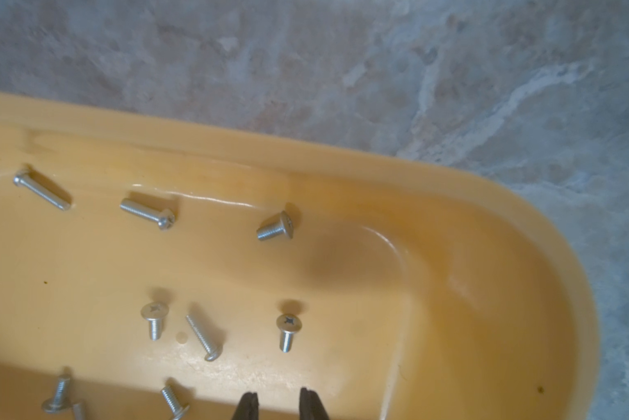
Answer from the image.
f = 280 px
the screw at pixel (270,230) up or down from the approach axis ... up
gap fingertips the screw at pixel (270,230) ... 0.063 meters
